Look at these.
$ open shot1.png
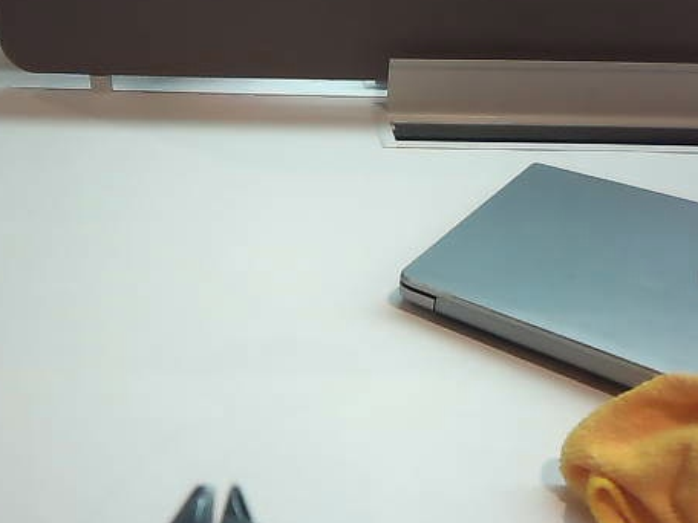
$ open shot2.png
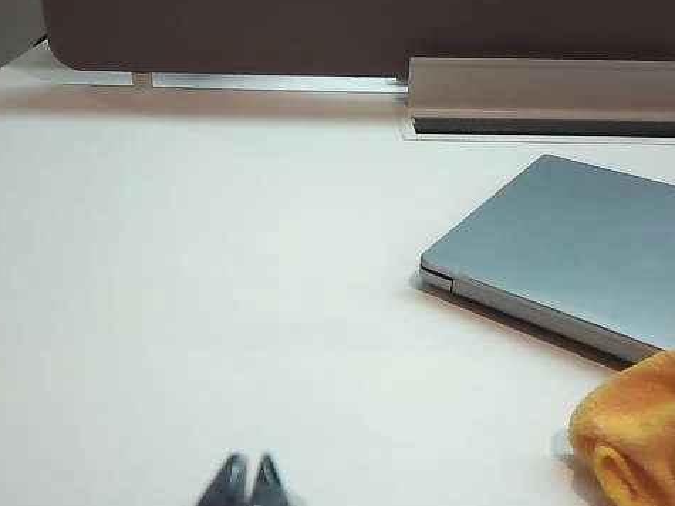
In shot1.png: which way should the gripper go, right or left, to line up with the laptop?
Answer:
right
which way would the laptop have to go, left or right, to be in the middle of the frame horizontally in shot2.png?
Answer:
left
